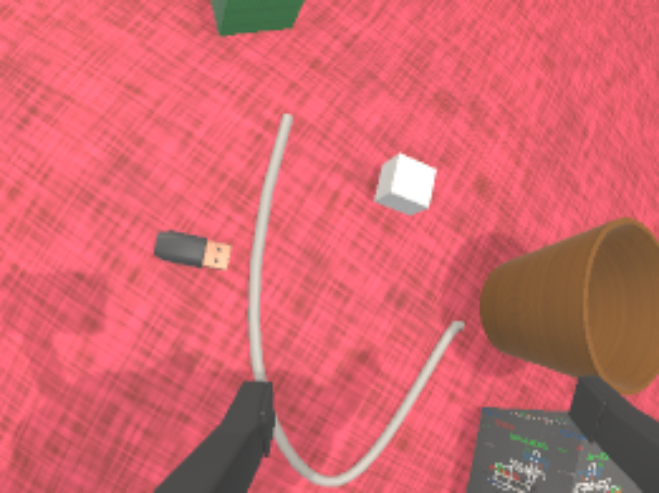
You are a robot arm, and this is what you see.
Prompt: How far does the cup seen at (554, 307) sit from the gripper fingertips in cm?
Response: Around 9.8 cm.

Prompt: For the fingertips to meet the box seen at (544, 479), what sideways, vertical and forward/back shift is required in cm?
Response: Right: 7.7 cm; down: 7.8 cm; forward: 4.7 cm.

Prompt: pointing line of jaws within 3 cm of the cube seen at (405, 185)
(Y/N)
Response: N.

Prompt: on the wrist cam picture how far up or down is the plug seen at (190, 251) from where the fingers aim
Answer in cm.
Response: Up: 2.8 cm.

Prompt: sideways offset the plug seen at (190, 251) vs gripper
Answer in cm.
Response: Left: 9.5 cm.

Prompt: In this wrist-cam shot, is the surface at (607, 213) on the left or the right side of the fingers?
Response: Right.

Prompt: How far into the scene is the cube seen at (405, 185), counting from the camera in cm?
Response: Around 22.0 cm.

